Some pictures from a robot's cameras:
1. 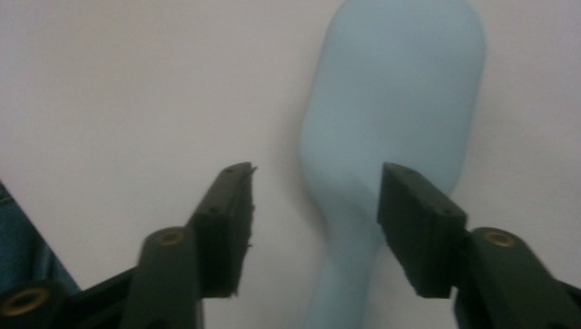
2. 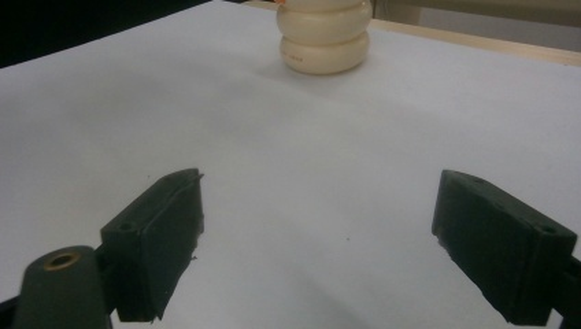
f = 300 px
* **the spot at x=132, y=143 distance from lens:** 0.27 metres
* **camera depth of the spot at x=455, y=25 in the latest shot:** 1.57 metres
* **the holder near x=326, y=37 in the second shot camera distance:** 0.30 metres
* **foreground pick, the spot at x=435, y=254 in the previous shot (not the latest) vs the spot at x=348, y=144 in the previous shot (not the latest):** the spot at x=435, y=254 in the previous shot (not the latest)
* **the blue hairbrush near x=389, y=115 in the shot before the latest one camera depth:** 0.16 metres
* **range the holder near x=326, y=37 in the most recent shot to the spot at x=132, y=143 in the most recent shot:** 0.21 metres
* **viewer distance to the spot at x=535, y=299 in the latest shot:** 0.07 metres
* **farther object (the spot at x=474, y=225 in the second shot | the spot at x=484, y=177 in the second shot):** the spot at x=484, y=177 in the second shot
